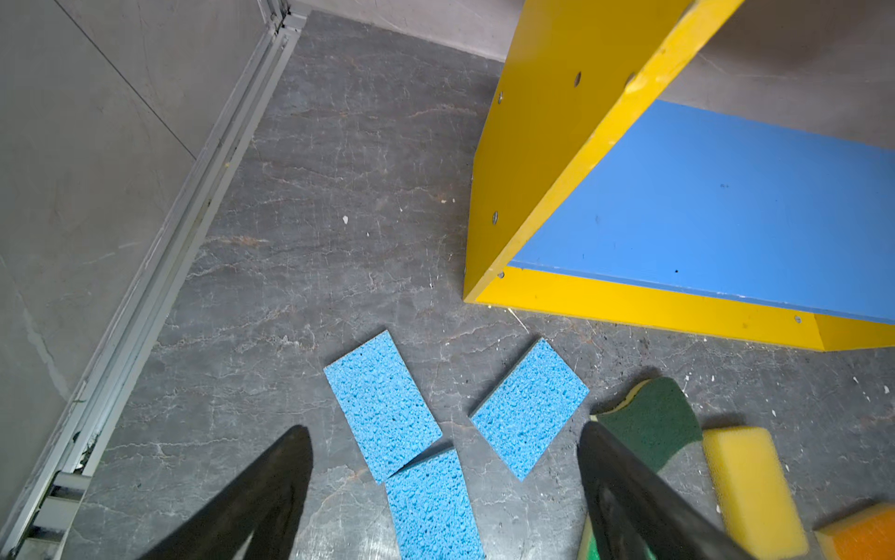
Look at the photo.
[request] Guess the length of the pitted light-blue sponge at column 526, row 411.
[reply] about 4.7 inches
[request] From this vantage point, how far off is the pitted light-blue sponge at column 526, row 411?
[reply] about 13.4 inches
